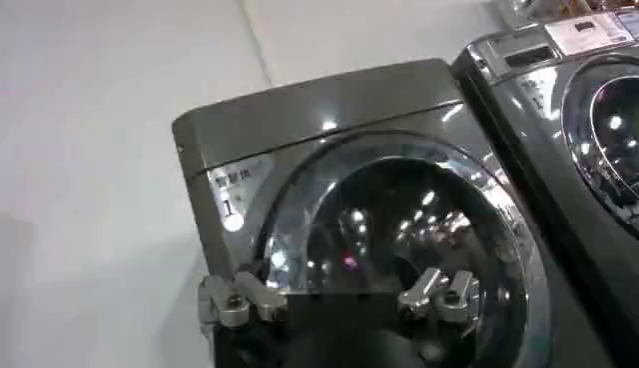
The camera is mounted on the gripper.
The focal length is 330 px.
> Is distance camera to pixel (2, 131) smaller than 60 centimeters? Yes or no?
No.
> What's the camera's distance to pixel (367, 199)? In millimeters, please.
661
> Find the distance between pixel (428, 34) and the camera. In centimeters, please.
198.4
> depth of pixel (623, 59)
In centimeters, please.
89.6
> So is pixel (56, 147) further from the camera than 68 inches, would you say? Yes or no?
No.
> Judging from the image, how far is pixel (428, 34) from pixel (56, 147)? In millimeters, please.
1994
